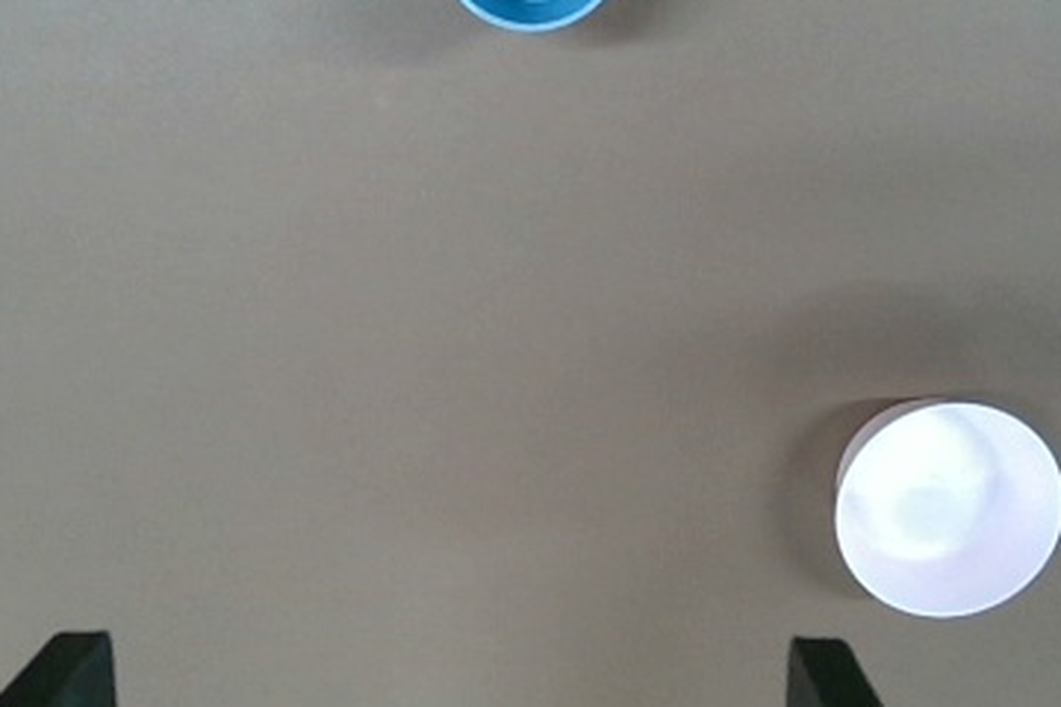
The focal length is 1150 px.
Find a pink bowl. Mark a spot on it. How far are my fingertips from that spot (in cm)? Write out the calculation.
Where the fingertips would meet: pixel (450, 706), depth: about 16.4 cm
Pink bowl: pixel (950, 505), depth: about 62.6 cm
Ahead = object depth - fingertip depth = 62.6 - 16.4 = 46.2 cm
Right of the fingertips: about 24.6 cm
Down from the fingertips: about 6.5 cm
Straight-line distance = sqrt(ahead^2 + right^2 + down^2) = sqrt(46.2^2 + 24.6^2 + 6.5^2) = 52.7 cm
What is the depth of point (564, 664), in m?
0.658
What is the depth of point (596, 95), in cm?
59.3
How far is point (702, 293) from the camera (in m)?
0.612
